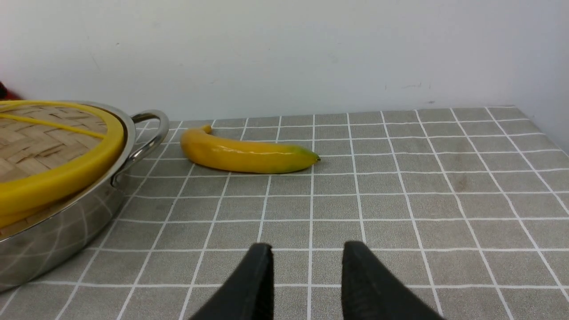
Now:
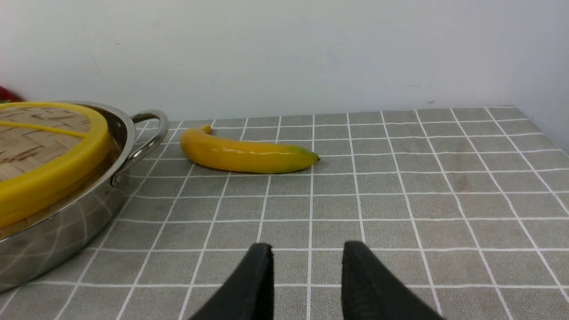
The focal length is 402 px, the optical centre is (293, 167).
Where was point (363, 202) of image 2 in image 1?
[363, 202]
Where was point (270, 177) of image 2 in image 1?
[270, 177]
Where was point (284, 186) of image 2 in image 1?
[284, 186]
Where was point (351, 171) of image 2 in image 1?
[351, 171]
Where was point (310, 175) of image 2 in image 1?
[310, 175]
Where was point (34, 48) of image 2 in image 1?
[33, 47]
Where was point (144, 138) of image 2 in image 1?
[145, 138]
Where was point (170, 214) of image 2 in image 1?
[170, 214]
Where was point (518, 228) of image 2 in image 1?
[519, 228]
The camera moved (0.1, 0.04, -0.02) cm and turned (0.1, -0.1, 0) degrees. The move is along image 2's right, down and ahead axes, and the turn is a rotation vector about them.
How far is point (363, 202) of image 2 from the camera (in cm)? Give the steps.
Same point in image 1: (363, 202)
Lens distortion: small
Corrected for the turn = (363, 202) rotated by (-0.1, 0.1, 0) degrees = (364, 203)
Disparity in x = 364 - 363 = 1 px, too small to triangulate
Estimated depth ≈ 40.5 cm
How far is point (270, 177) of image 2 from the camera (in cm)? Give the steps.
Same point in image 1: (270, 177)
Lens distortion: small
Corrected for the turn = (270, 177) rotated by (-0.1, 0.1, 0) degrees = (271, 178)
Disparity in x = 271 - 270 = 1 px, too small to triangulate
Estimated depth ≈ 45.6 cm
